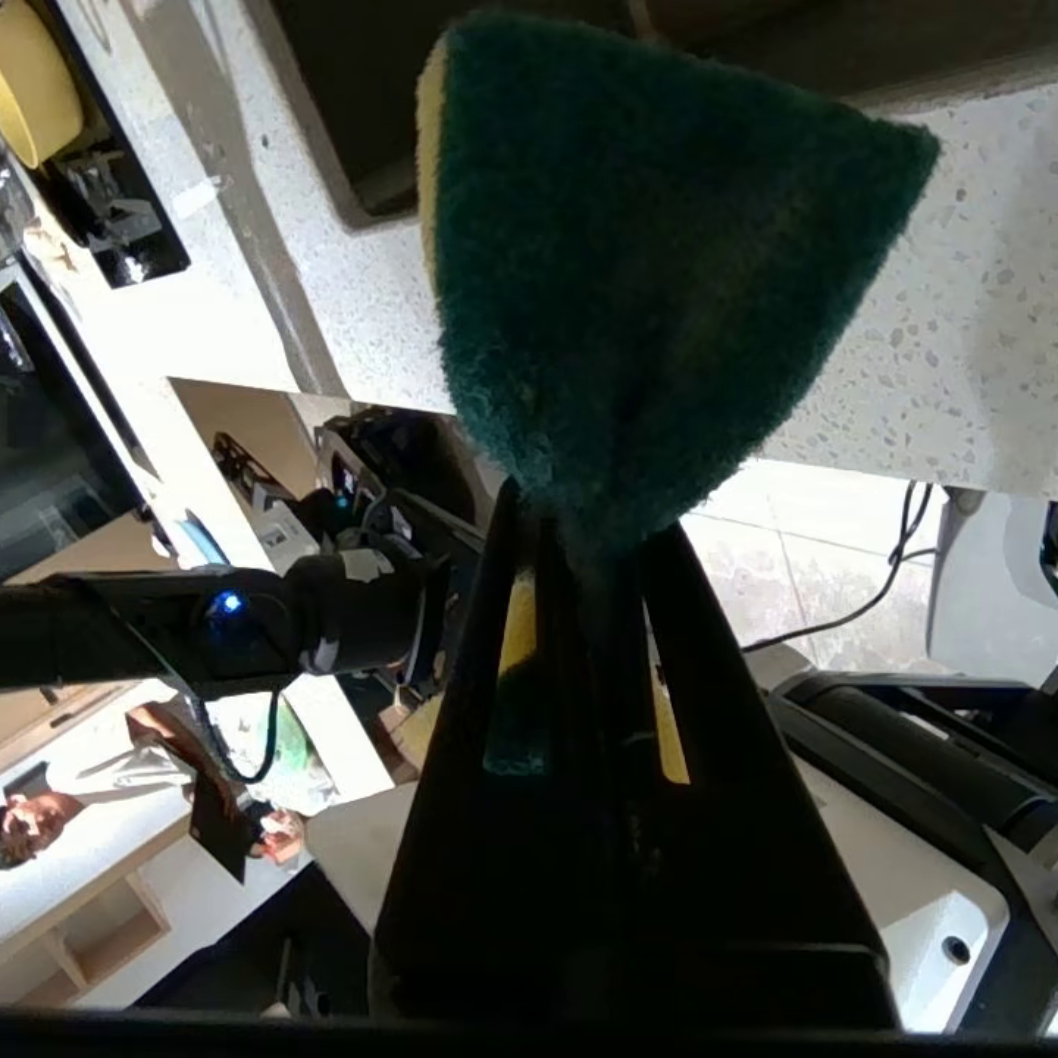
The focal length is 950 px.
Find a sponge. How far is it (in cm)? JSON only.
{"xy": [666, 200], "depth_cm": 9.3}
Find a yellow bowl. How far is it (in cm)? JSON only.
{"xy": [12, 60], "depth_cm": 64.8}
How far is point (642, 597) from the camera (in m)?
0.103
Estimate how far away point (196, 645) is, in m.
0.583
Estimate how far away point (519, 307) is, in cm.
9.5
